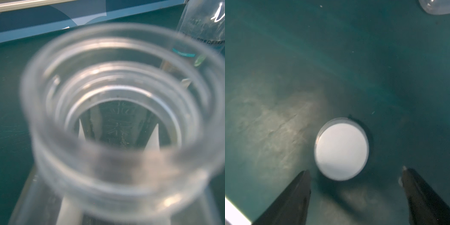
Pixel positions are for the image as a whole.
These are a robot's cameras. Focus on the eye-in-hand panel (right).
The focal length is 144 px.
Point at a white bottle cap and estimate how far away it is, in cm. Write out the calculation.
Position in the image: (341, 148)
Edge pixels: (314, 149), (369, 149)
Size in pixels = 369 − 314 = 55 px
Actual size ≈ 4.1 cm
Depth = focal length × actual size / size in pixels = 144 × 4.1 / 55 = 10.7 cm
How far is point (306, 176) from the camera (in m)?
0.089
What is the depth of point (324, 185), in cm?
11.3
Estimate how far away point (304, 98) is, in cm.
11.4
